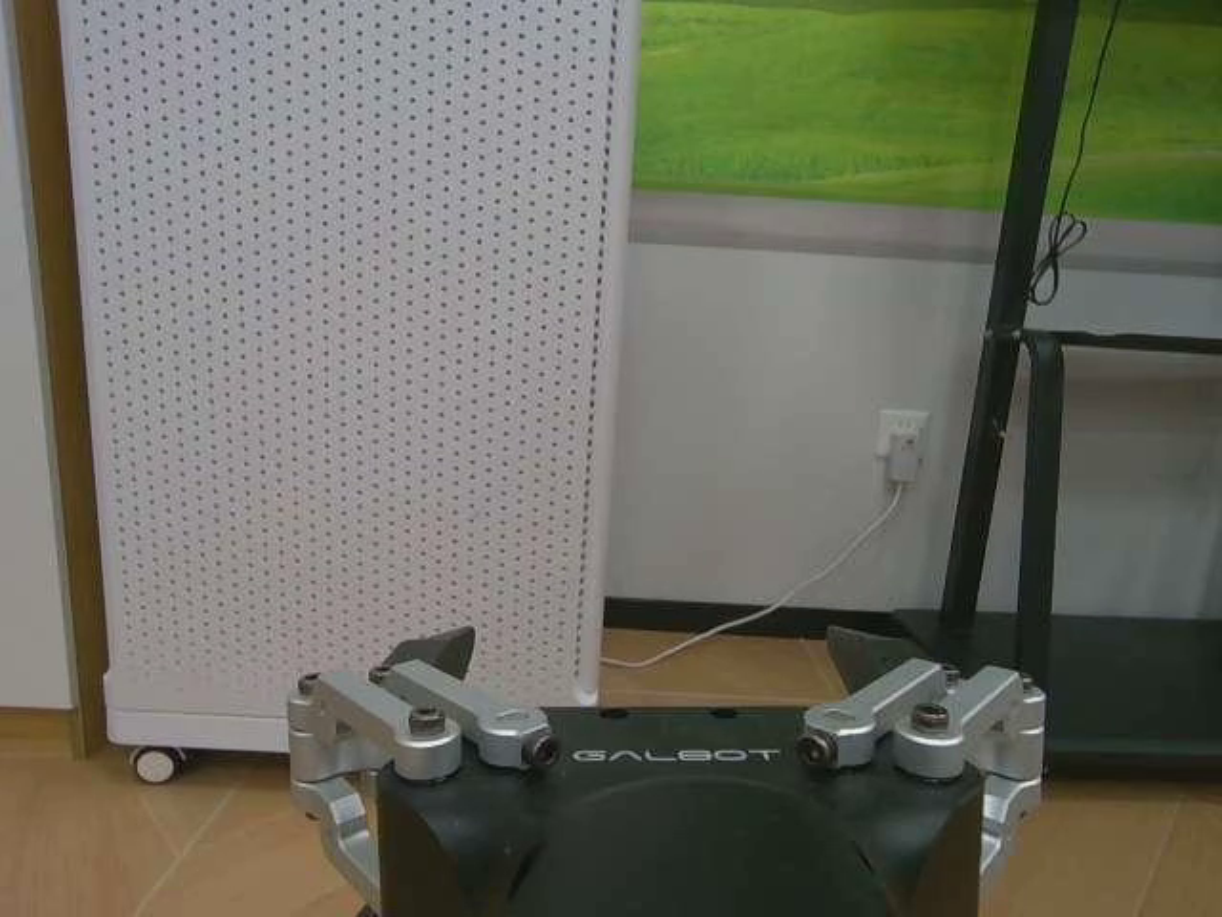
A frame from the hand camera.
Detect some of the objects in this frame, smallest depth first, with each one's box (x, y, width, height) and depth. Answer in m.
1. white pegboard panel: [61, 0, 577, 716], 0.757 m
2. black metal rack: [897, 0, 325, 772], 1.080 m
3. black cable: [1027, 0, 96, 306], 1.207 m
4. green landscape picture: [636, 0, 586, 224], 1.216 m
5. white power plug: [876, 409, 54, 74], 1.314 m
6. white wall socket: [874, 409, 56, 49], 1.318 m

